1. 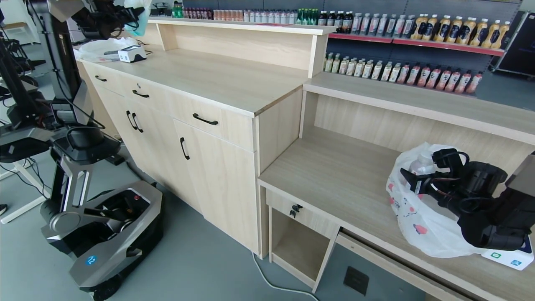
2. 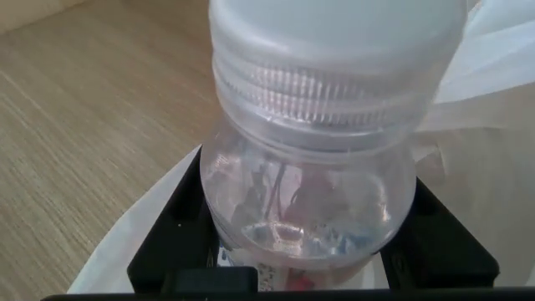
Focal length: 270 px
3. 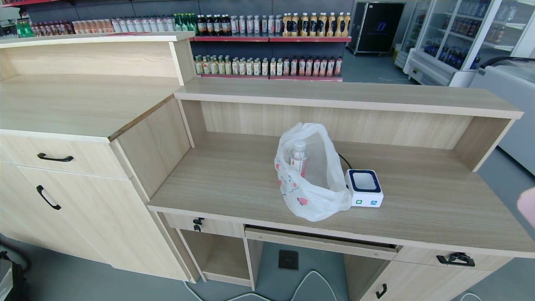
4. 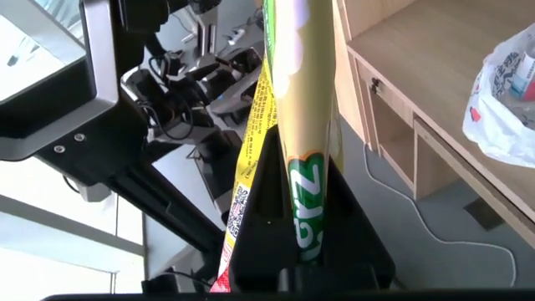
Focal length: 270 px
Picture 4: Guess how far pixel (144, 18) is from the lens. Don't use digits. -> Eighteen centimetres
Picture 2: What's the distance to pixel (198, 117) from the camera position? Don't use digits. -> Twenty-eight centimetres
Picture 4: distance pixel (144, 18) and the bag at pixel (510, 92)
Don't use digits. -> Sixty-two centimetres
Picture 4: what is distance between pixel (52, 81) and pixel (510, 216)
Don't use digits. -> Seventy-one centimetres
